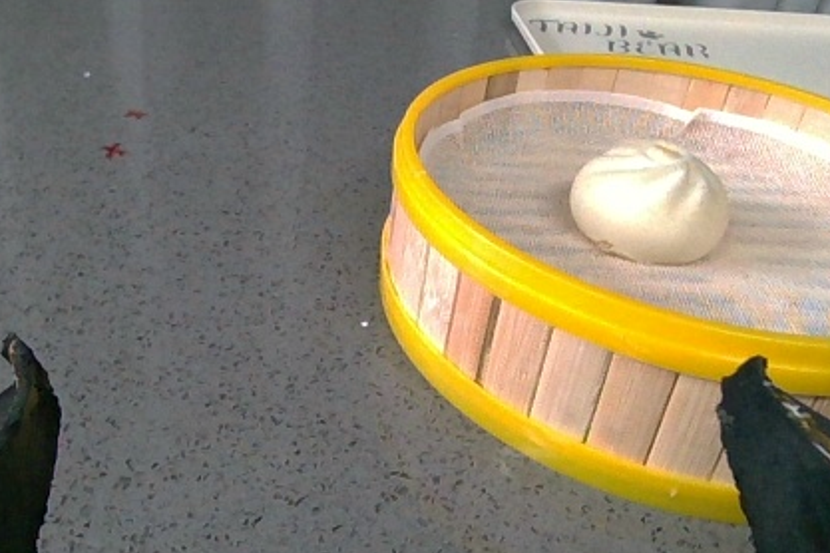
<question>Scanning the photo from its right edge to its left, does the centre come before or after the cream-white bun?</question>
<answer>after</answer>
<question>To grab the cream-white bun, should the gripper move toward the right or left side of the image?</question>
<answer>right</answer>
